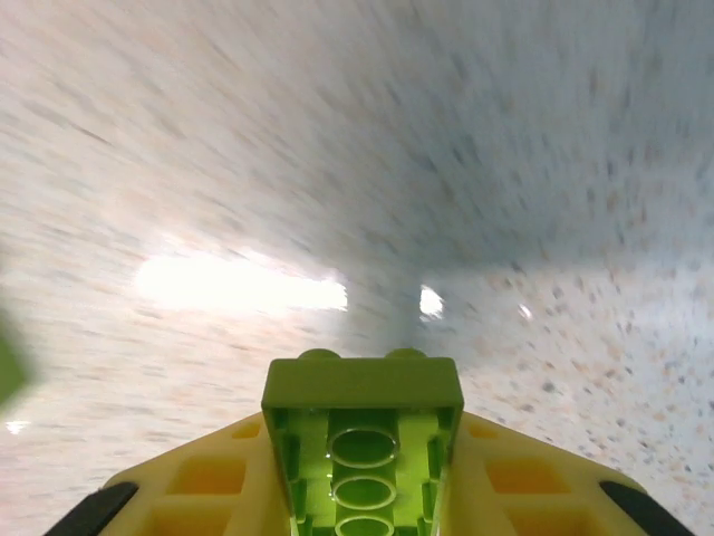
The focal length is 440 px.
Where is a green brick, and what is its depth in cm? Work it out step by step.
Pixel: (363, 429)
Opposite edges: (272, 442), (452, 442)
Size in the image = 452 - 272 = 180 px
Real size ≈ 3.0 cm
Depth = focal length * real size / size in the image = 440 * 3.0 / 180 = 7.3 cm
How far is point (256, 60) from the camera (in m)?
0.101
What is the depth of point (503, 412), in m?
0.141
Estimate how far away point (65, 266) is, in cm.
13.2
